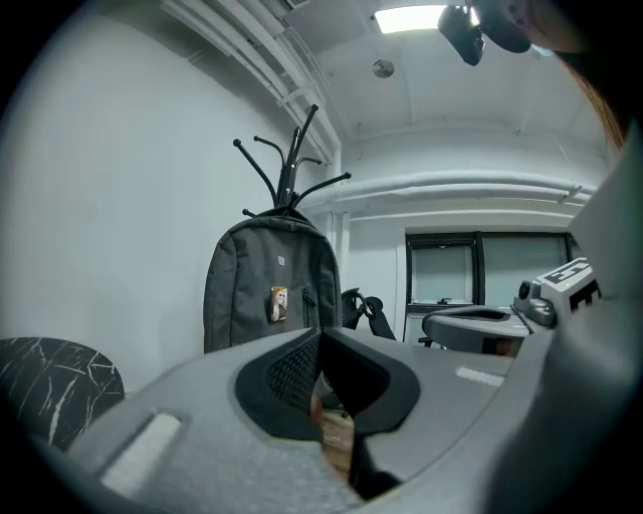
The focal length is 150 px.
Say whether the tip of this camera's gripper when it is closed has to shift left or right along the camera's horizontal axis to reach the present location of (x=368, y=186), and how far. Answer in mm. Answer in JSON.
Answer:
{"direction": "right", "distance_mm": 409}

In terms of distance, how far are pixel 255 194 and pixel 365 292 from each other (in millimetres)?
1471

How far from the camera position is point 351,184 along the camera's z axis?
1.345m

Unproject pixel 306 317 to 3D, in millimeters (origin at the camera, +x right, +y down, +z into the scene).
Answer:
(-37, 153, 352)

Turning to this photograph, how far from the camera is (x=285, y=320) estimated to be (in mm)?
314

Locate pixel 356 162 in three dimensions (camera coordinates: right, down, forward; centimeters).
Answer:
(44.2, -122.0, 177.8)

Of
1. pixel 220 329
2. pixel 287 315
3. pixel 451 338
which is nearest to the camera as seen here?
pixel 451 338

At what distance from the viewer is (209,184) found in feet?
2.709

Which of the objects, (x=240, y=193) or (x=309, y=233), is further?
(x=240, y=193)

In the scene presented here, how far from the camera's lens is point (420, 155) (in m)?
1.435

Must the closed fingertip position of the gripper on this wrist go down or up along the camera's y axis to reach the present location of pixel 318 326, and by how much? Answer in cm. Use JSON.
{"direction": "down", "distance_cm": 12.3}

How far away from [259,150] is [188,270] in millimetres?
1172

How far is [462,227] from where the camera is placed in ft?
4.401

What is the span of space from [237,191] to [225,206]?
0.548 feet

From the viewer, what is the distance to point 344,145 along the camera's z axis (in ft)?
6.160

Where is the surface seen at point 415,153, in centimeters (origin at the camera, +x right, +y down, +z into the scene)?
(113.2, -124.5, 146.8)

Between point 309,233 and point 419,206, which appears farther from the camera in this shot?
point 419,206

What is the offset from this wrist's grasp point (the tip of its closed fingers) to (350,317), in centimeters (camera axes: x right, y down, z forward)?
(15.1, 30.5, 71.0)

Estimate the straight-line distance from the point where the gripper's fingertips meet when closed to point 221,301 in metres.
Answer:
0.251

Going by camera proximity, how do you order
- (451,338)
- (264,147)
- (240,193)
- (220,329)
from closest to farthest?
(451,338) → (220,329) → (240,193) → (264,147)

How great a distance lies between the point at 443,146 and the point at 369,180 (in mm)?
1246

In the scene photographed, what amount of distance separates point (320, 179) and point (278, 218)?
2143 mm

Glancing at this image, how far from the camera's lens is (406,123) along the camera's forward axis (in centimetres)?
153.7

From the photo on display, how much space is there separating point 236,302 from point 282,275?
11.5 centimetres

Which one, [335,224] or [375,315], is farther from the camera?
[335,224]

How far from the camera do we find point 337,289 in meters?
0.355

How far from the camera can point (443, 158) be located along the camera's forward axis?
51.21 inches
